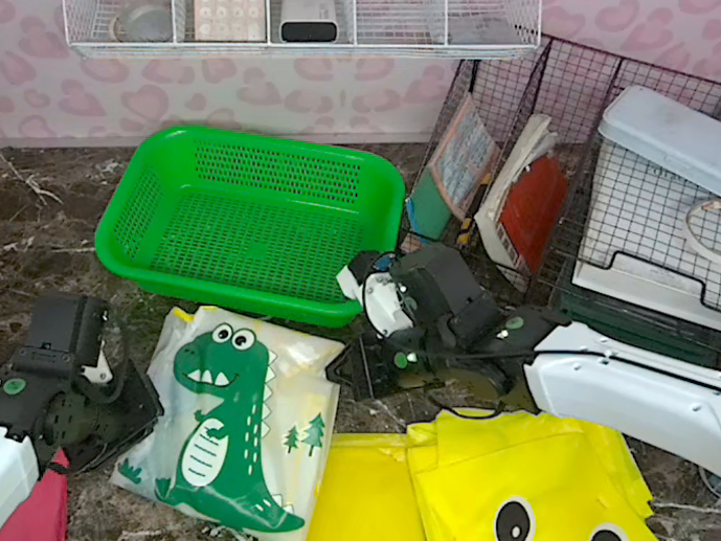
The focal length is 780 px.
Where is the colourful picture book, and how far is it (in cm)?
(464, 159), 110.5 cm
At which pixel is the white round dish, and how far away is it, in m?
(148, 22), 0.945 m
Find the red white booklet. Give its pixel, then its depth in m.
(519, 221), 1.033 m
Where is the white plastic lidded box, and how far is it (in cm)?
(675, 196), 88.7 cm
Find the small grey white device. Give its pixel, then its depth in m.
(307, 16), 0.937 m
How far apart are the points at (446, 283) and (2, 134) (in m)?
0.873
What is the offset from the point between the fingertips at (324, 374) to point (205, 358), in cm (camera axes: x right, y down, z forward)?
-13.0, -1.6, 0.5
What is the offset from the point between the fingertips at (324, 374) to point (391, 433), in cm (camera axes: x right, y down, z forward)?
8.1, 8.5, 6.7
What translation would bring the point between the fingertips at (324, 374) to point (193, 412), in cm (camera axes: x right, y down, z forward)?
-13.9, 3.4, -3.0
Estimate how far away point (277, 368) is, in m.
0.840
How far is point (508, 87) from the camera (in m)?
1.097
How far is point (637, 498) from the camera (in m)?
0.865
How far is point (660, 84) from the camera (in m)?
0.983
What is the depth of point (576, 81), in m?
1.039
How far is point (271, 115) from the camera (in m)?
1.238
